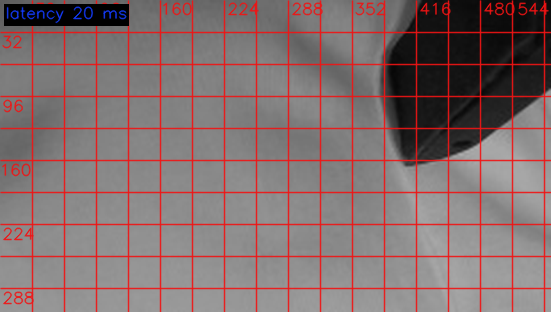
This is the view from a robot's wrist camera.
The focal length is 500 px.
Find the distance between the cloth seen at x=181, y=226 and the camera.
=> 8.8 cm
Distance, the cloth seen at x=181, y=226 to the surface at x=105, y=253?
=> 1.5 cm
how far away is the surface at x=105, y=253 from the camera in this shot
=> 8.7 cm
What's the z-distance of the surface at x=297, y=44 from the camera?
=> 8.5 cm
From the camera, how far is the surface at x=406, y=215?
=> 9.7 cm
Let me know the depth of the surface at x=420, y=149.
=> 8.6 cm
